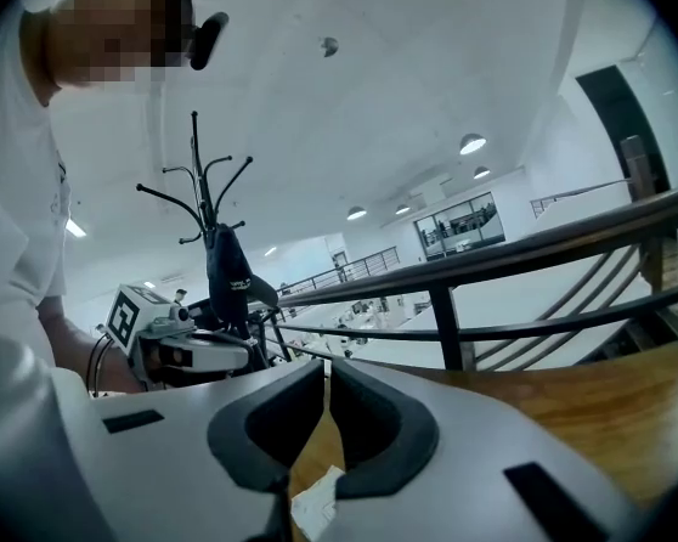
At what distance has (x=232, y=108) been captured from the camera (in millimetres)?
1792

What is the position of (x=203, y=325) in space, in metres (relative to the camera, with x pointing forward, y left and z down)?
(0.750, 0.662, 0.269)

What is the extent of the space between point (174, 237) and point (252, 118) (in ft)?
10.615

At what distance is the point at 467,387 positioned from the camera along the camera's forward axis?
0.350 meters

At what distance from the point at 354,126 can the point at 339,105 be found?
0.634m

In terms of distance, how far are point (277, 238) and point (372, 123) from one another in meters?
3.501

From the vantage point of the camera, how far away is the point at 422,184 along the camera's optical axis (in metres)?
5.629

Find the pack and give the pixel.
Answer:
(316, 506)

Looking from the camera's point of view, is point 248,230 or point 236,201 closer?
point 236,201

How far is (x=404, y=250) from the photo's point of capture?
23.081 ft

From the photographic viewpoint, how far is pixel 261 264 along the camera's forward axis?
16.460 feet

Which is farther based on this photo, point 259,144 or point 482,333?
point 259,144

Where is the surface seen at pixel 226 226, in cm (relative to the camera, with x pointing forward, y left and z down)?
(46.9, 32.4, -13.0)

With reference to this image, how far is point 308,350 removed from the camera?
1.210m

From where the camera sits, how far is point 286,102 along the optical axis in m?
2.053

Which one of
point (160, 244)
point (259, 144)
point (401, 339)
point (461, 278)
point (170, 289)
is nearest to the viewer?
point (461, 278)

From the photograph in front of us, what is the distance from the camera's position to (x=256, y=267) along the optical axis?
4964 mm

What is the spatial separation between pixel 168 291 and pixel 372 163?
652.4 cm
